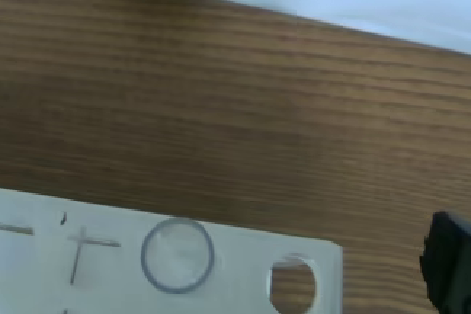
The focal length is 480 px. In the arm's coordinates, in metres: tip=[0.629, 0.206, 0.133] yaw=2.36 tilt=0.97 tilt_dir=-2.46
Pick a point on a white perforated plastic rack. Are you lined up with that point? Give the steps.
White perforated plastic rack: pixel (114, 279)
Going straight down, the gripper lands at: (157, 289)
Error right in the picture ≈ -0.020 m
Error up in the picture ≈ 0.003 m
Picture right, in the arm's axes = (cos(yaw), sin(yaw)) = (cos(2.36), sin(2.36)) = (-0.710, 0.704)
Picture up, in the arm's axes = (-sin(yaw), cos(yaw)) = (-0.704, -0.710)
Move = error right × picture right + error up × picture up = -0.020 × (-0.710, 0.704) + 0.003 × (-0.704, -0.710) = (0.012, -0.016) m
Goal = tip + move = (0.629, 0.206) + (0.012, -0.016) = (0.641, 0.190) m
Distance to move = √(0.012² + (-0.016)²) = 0.02000 m
Lined up (within 0.02 m)? 0.02000 ≥ 0.02, so no
